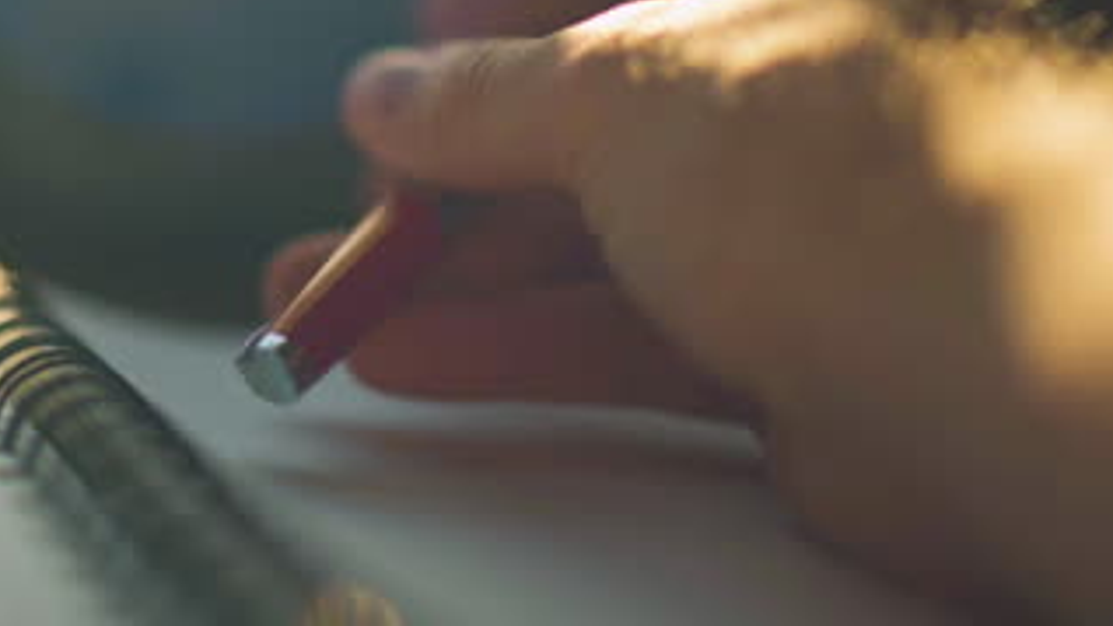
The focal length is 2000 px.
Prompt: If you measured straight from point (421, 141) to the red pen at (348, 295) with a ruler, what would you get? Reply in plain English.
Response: Looks like 27 mm.

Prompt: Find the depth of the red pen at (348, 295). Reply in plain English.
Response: Depth: 310 mm.

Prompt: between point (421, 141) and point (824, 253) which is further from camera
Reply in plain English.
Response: It would be point (421, 141).

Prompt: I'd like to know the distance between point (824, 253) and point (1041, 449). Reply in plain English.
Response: I get 36 mm.

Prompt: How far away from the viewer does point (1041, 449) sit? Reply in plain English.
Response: Depth: 238 mm.

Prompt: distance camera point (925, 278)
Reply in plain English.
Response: Somewhere near 247 mm.

